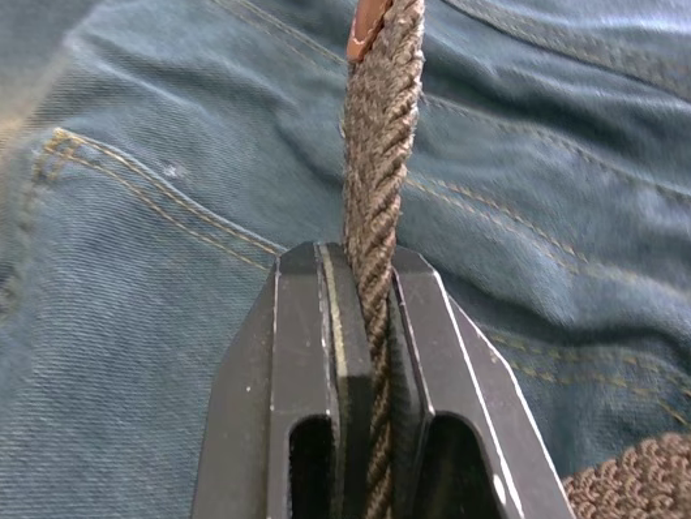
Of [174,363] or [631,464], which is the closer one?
[631,464]

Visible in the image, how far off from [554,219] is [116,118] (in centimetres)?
14.9

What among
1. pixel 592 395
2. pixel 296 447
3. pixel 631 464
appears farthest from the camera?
pixel 592 395

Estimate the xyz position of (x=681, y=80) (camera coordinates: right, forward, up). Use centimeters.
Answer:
(11.4, 17.5, 6.1)

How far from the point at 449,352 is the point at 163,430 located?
0.10m

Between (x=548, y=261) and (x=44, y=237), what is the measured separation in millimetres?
148

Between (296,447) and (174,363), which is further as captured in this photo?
(174,363)

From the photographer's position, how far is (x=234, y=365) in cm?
6.3

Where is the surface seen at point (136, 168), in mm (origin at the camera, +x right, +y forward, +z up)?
(-69, 166, 30)

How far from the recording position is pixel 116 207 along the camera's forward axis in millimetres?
159

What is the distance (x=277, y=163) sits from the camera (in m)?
0.18

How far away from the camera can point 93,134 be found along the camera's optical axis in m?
0.17

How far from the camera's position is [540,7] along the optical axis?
224 mm

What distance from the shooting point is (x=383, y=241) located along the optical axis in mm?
70

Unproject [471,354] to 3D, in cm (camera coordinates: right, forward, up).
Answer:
(1.5, 6.3, -1.1)

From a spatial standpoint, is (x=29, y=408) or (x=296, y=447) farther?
(x=29, y=408)

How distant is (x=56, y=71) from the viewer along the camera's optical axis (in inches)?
7.93

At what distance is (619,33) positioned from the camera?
0.20 m

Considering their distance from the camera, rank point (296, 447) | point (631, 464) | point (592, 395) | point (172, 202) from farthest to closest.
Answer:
point (172, 202), point (592, 395), point (631, 464), point (296, 447)

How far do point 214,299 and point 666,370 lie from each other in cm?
11.7

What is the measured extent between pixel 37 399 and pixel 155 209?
65 mm

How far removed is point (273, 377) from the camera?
0.194ft
